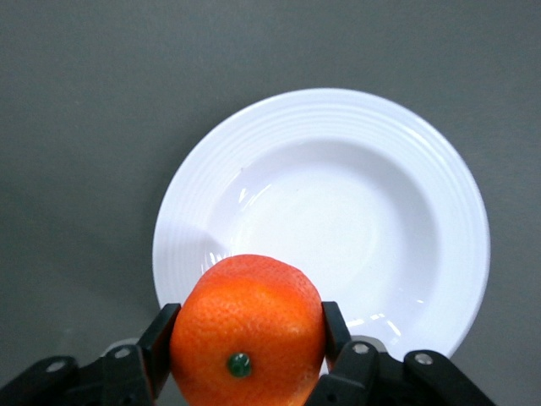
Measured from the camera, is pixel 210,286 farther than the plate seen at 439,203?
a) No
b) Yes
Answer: a
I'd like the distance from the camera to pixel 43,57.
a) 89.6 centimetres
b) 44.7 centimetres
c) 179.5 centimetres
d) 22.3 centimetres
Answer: d
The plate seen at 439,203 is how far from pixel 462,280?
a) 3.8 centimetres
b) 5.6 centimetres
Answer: b
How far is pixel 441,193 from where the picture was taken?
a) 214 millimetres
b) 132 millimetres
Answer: a
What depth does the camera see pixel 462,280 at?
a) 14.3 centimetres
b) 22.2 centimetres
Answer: b
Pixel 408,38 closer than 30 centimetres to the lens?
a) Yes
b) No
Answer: a
